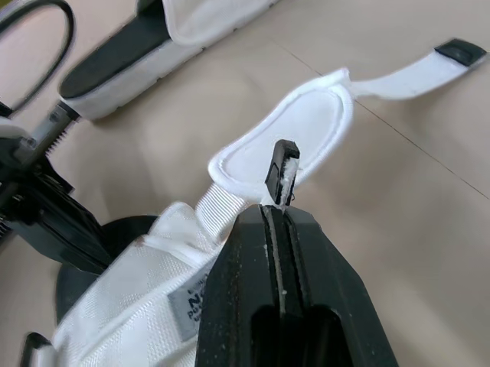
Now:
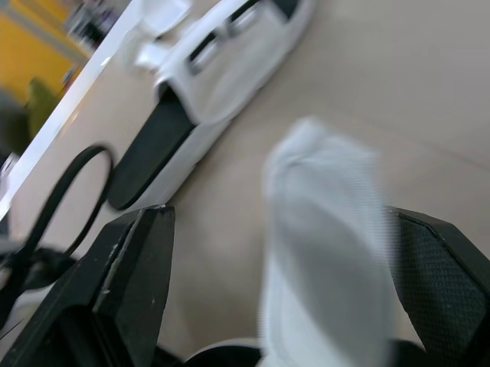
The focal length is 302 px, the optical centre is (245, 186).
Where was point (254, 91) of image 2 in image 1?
[230, 28]
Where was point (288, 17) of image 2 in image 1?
out of view
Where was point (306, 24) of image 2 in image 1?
out of view
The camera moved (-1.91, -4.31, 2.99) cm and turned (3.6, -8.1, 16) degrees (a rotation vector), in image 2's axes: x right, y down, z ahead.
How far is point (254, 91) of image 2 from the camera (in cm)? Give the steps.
Match in image 1: (230, 28)
Lens distortion: small
Without the rotation = (230, 28) rotated by (-3.6, 8.1, -16) degrees = (233, 56)
Disparity in y = 56 - 91 = -35 px
Pixels from centre = 56 - 186 = -130 px
Depth = (focal length * move down - pixels from centre * move ahead) / disparity = (302 * (-4.31) - (-130) * 2.99) / (-35) = (-1301.62 - (-388.7)) / (-35) = -912.92 / (-35) = 26.1 cm
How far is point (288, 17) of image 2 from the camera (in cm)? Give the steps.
Match in image 1: out of view, so can't triangulate
Depth: about 23.9 cm
